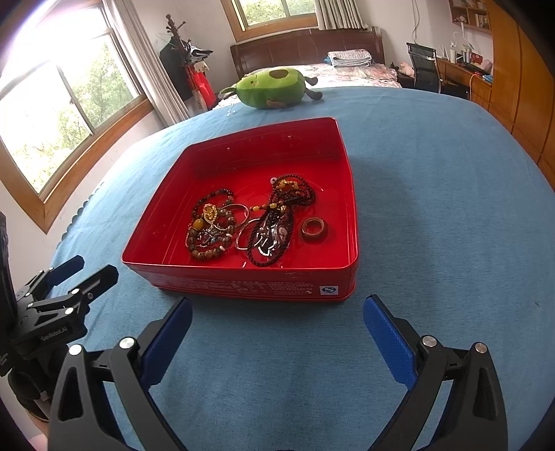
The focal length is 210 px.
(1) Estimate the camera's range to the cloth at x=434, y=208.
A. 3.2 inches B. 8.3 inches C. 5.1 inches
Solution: B.
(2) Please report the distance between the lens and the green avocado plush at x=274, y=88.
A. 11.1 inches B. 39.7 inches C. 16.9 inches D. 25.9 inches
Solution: C.
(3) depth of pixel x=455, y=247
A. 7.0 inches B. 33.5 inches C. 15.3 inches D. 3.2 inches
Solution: A.
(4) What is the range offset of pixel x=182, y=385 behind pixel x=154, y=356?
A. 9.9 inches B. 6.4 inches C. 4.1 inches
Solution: C.
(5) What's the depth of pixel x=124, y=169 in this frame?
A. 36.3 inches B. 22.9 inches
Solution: B.
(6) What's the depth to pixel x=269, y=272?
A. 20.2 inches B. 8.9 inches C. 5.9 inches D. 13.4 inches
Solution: C.
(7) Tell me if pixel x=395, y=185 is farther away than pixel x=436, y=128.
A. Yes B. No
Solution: B.
